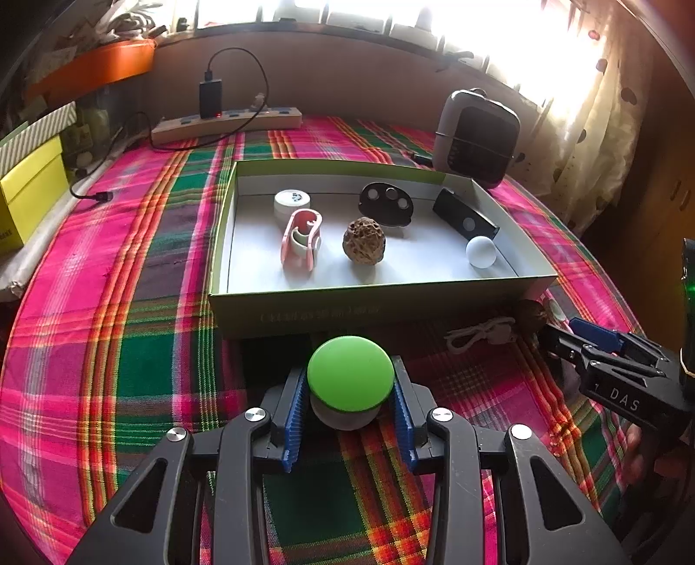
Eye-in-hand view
If this photo is mirrored horizontally, which side of the white ball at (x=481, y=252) will the walnut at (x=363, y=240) be on, right or left?
Right
If we want the white ball and the walnut less likely to touch, which way should the white ball be nudged sideways in the picture, left or right?
Right
